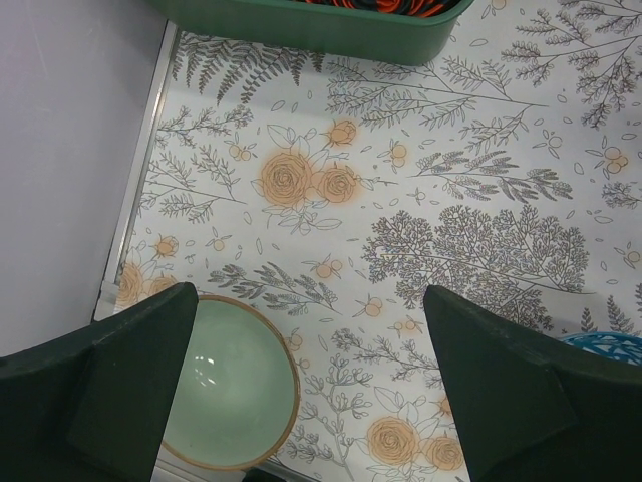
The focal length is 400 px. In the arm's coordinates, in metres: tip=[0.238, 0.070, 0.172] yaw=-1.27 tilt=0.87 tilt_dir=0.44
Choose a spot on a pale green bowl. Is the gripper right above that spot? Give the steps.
Pale green bowl: pixel (227, 388)
Where the gripper would land: (345, 263)
Offset right in the picture ≈ -0.087 m
Offset up in the picture ≈ -0.094 m
Picture right, in the arm's axes = (cos(yaw), sin(yaw)) = (cos(-1.27), sin(-1.27)) = (0.296, -0.955)
Picture up, in the arm's axes = (-sin(yaw), cos(yaw)) = (0.955, 0.296)
Move = offset right × picture right + offset up × picture up = -0.087 × (0.296, -0.955) + (-0.094) × (0.955, 0.296) = (-0.116, 0.055) m
Target = tip + move = (0.238, 0.070) + (-0.116, 0.055) = (0.122, 0.125) m
Distance to move = √((-0.116)² + 0.055²) = 0.128 m
Lined up (within 0.02 m)? 0.128 ≥ 0.02, so no
